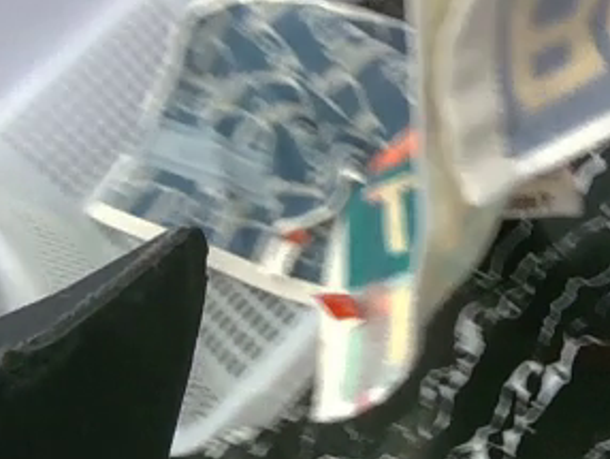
How far apart, point to point, are the spot at (446, 436) and the spot at (161, 135) (centimetres)?
35.5
The spot at (318, 75) further away than the spot at (446, 436)? True or false?
True.
What is the distance between the camera and the spot at (508, 440) (centimetres)?
49.6
what depth is the spot at (583, 383) at
(Unit: centimetres)
49.2
The spot at (73, 410) and the spot at (306, 154): which of them is farther from the lens?
spot at (306, 154)
